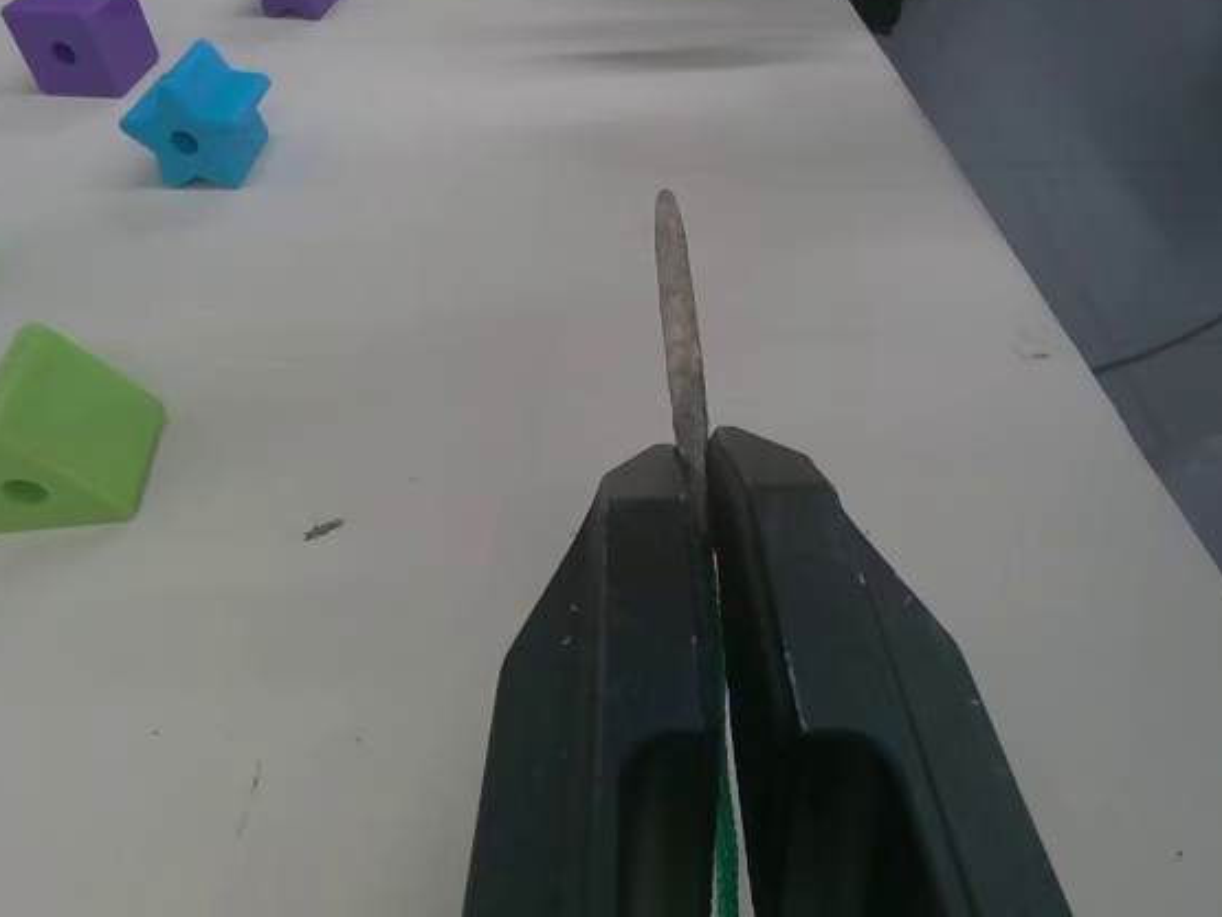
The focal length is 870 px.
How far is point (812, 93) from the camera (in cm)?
28.1
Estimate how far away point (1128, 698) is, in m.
0.141
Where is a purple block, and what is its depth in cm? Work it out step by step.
Position in the image: (80, 27)
Edge pixels: (27, 65), (139, 9)
Size in pixels = √((139 − 27)² + (65 − 9)²) = 125 px
Actual size ≈ 3.9 cm
Depth = focal length × actual size ÷ size in pixels = 870 × 3.9 ÷ 125 = 27.1 cm
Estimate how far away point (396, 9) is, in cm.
33.3
